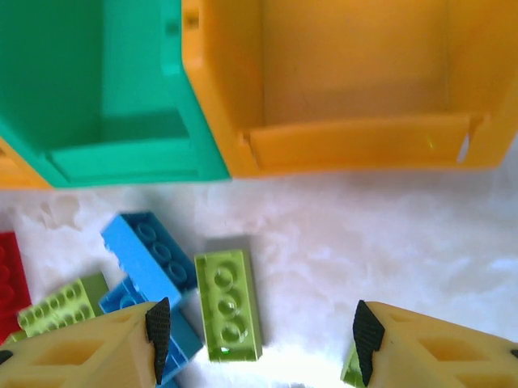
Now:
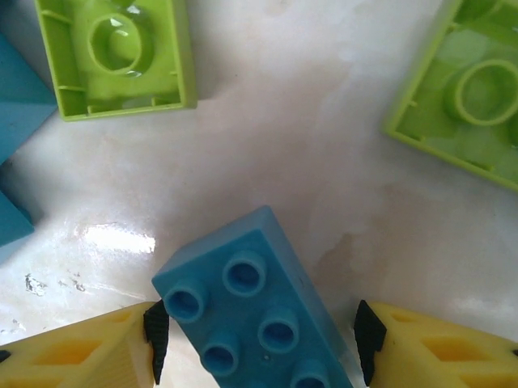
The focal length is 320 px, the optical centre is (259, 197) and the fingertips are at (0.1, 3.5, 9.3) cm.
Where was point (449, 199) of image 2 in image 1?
out of view
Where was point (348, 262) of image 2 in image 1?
out of view
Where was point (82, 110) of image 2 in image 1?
[216, 357]
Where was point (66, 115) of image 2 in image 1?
[209, 358]
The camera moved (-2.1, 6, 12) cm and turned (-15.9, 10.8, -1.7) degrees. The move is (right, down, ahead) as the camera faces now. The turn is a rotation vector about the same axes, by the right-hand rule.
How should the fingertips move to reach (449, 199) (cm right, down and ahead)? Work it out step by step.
Match in image 1: out of view, so can't triangulate
Depth by eye ≈ 8.3 cm
Right of the camera = (x − centre x) × depth / focal length = (449 − 259) × 8.3 / 320 = 4.9 cm
Down from the camera = (y − centre y) × depth / focal length = (199 − 197) × 8.3 / 320 = 0.1 cm
From the fingertips = (right, down, depth) − fingertips = (4.9, 0.1, 8.3) − (0.1, 3.5, 9.3) = (4.8, -3.4, -1.0) cm
Would closing now pinch that exact spot? no
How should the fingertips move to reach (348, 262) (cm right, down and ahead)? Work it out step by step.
Match in image 1: out of view, so can't triangulate
Depth by eye ≈ 9.1 cm
Right of the camera = (x − centre x) × depth / focal length = (348 − 259) × 9.1 / 320 = 2.5 cm
Down from the camera = (y − centre y) × depth / focal length = (262 − 197) × 9.1 / 320 = 1.8 cm
From the fingertips = (right, down, depth) − fingertips = (2.5, 1.8, 9.1) − (0.1, 3.5, 9.3) = (2.4, -1.7, -0.2) cm
Would closing now pinch that exact spot? maybe
